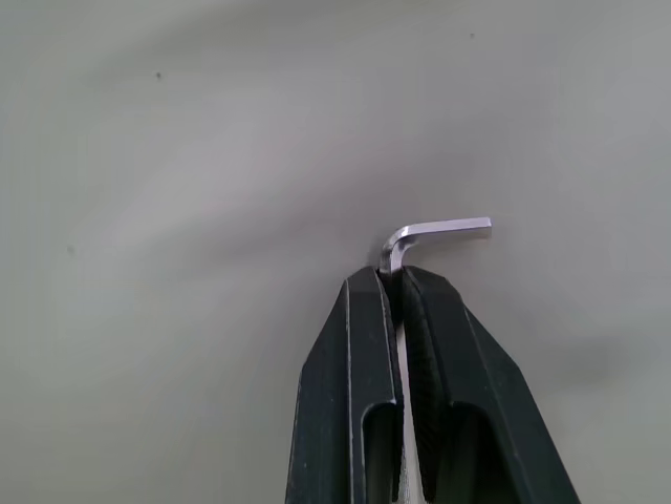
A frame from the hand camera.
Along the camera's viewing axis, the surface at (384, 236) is 10.2 cm out.
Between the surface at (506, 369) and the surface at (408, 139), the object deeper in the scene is the surface at (408, 139).
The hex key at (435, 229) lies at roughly 10.0 cm from the camera.
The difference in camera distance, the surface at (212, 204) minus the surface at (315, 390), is 3.9 cm.
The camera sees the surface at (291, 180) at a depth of 10.2 cm.
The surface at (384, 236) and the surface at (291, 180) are 2.7 cm apart.
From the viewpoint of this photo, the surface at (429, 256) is 10.1 cm away.
